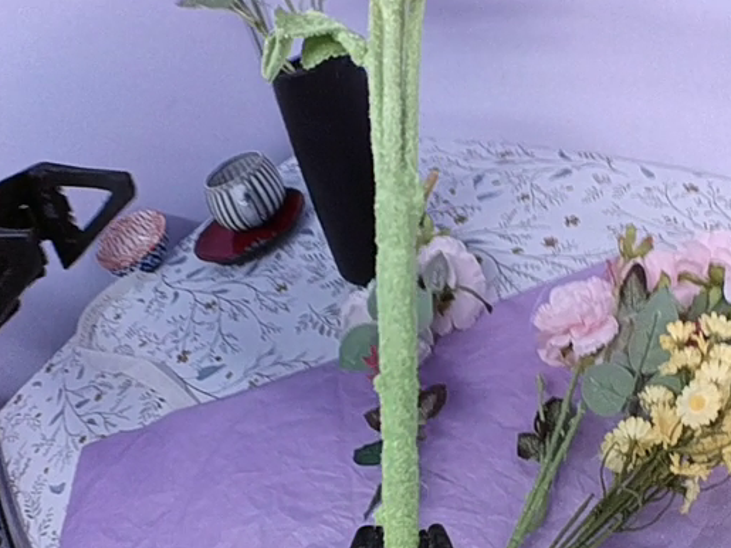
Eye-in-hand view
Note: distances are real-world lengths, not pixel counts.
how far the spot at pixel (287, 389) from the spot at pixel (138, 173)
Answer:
roughly 471 millimeters
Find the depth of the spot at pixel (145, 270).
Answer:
roughly 629 millimeters
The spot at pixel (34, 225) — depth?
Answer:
roughly 249 millimeters
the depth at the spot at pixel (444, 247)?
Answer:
roughly 360 millimeters
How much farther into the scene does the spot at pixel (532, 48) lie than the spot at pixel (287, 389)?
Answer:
roughly 106 millimeters
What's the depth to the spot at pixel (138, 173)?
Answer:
roughly 673 millimeters
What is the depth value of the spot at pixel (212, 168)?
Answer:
roughly 759 millimeters
